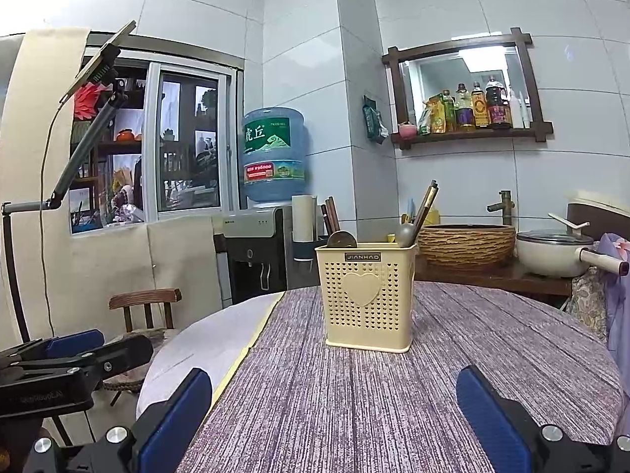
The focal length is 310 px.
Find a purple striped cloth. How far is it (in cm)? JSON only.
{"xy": [344, 464], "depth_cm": 22.8}
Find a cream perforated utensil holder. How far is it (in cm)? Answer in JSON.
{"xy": [366, 282], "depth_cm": 43.0}
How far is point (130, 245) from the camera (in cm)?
91.5
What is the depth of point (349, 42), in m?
1.052
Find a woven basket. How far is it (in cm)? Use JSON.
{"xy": [455, 246], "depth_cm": 94.2}
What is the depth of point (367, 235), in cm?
125.0
